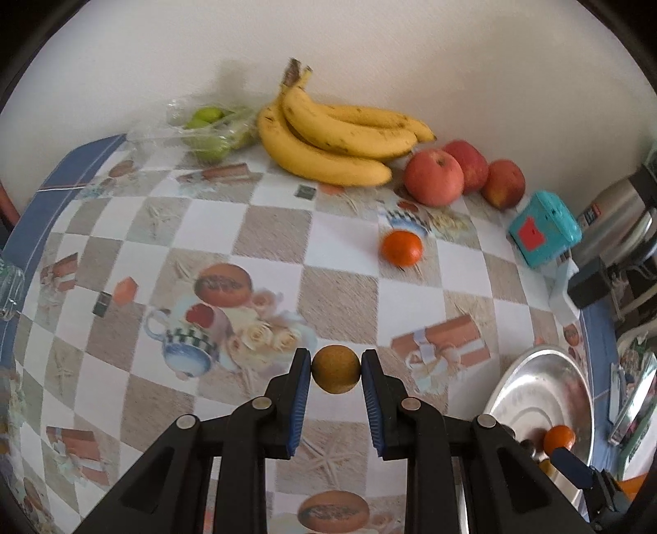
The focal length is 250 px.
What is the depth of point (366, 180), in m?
0.259
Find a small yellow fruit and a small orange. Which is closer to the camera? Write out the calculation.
Small yellow fruit: at (336, 366), depth ≈ 11.6 cm
Small orange: at (402, 249), depth ≈ 20.9 cm
Compare the depths: 11.6 < 20.9
Closer: small yellow fruit
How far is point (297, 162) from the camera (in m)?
0.250
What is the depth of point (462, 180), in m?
0.251
